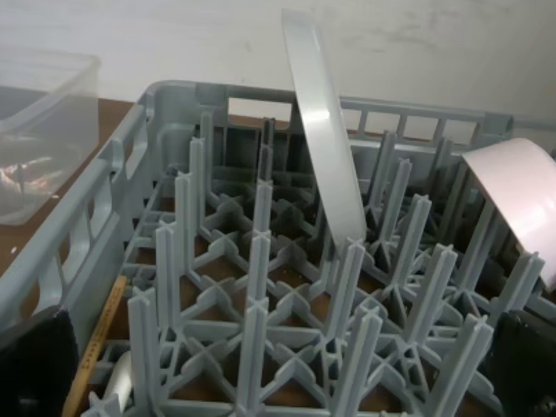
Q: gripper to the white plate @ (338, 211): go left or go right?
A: The answer is right.
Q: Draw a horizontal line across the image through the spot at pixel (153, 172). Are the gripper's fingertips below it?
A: Yes.
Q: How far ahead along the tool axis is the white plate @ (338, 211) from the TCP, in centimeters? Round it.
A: Looks like 16cm.
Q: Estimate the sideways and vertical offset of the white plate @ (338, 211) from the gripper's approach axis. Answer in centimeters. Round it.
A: Move 3cm right and 7cm down.
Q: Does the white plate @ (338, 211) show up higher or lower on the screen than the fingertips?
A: The white plate @ (338, 211) is higher in the shot.
